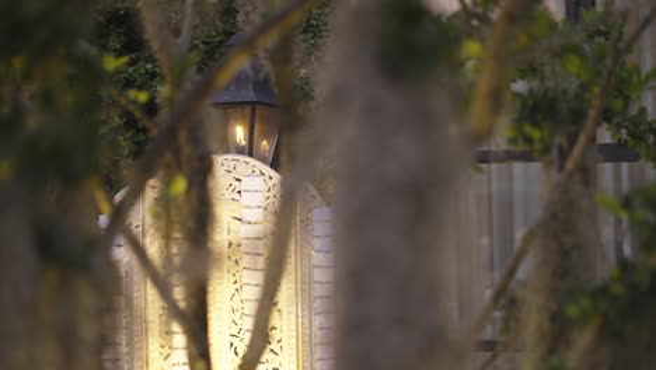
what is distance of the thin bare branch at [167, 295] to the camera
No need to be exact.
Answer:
11 ft
